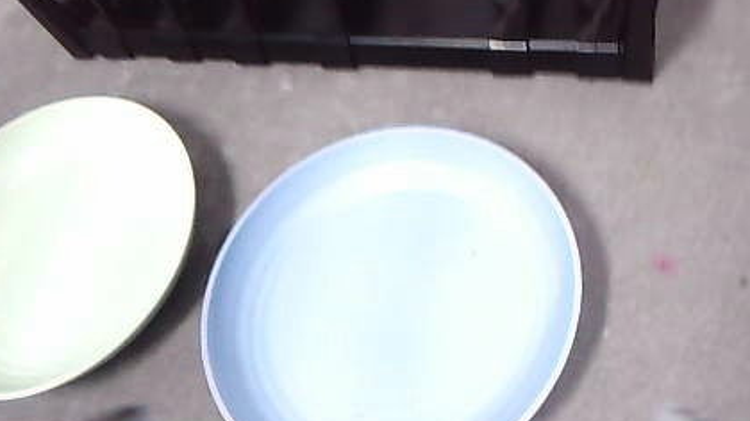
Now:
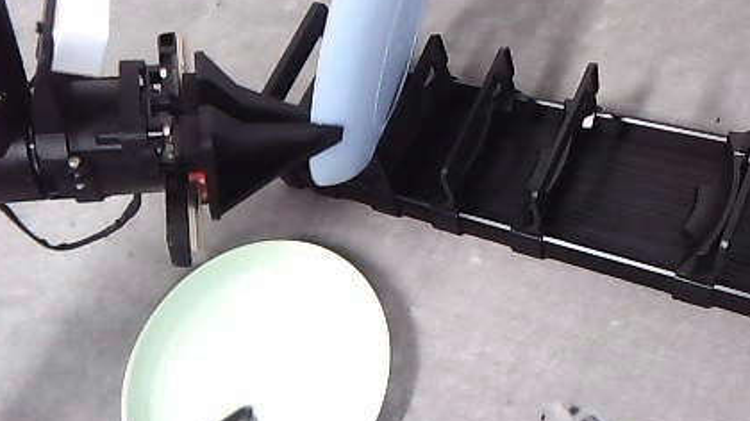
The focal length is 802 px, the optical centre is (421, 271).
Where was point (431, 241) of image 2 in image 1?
[236, 79]
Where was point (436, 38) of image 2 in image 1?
out of view
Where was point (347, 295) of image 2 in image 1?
[146, 143]
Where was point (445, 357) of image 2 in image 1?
[263, 187]
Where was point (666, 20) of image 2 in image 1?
out of view
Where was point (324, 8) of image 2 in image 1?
out of view
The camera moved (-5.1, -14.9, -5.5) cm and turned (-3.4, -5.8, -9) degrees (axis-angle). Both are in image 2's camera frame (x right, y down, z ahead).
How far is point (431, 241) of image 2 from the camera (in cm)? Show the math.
Same point in image 1: (236, 79)
Lens distortion: small
Corrected for the turn = (236, 79) rotated by (3.4, 5.8, 9) degrees = (353, 11)
Parallax in y = 11 − 241 = -230 px
Pixels from centre = 11 − 271 = -260 px
Depth = (focal length × move down − pixels from centre × move ahead) ÷ parallax = (802 × (-14.9) − (-260) × (-5.5)) ÷ (-230) = (-11949.8 − 1430) ÷ (-230) = -13379.8 ÷ (-230) = 58.2 cm
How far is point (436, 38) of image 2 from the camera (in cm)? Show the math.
Same point in image 1: out of view, so can't triangulate
Depth by eye ≈ 56.7 cm
